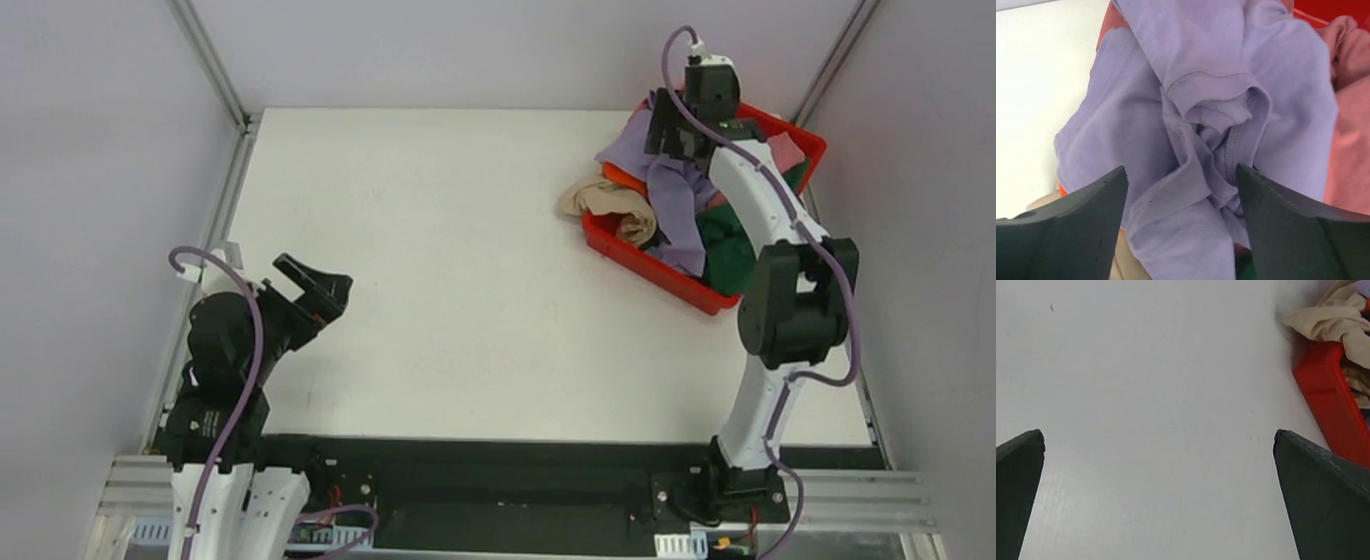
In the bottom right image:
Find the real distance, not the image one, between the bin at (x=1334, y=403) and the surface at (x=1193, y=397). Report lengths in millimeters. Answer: 246 mm
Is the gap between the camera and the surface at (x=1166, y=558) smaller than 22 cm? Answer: no
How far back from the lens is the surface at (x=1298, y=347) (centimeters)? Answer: 61.7 cm
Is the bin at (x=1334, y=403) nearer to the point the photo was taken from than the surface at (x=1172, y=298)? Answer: no
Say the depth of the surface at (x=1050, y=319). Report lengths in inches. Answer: 13.3 in
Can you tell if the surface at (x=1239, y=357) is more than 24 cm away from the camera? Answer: yes
